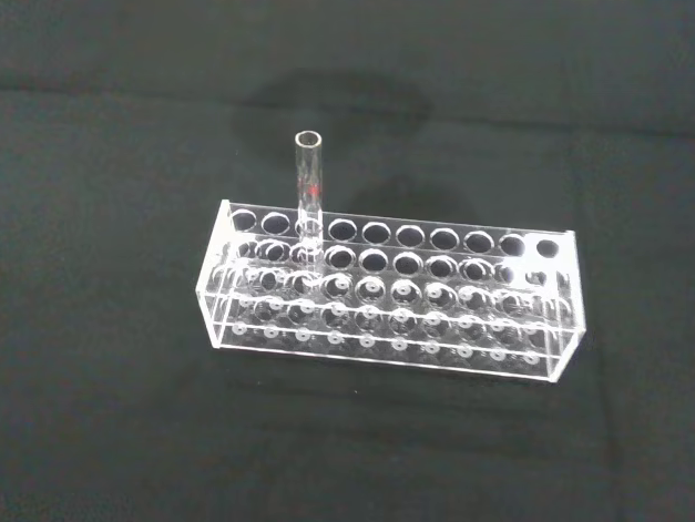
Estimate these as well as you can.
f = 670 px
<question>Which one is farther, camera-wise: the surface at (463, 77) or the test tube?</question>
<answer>The surface at (463, 77)</answer>
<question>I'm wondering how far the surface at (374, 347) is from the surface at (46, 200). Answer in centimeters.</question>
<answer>~30.9 centimeters</answer>
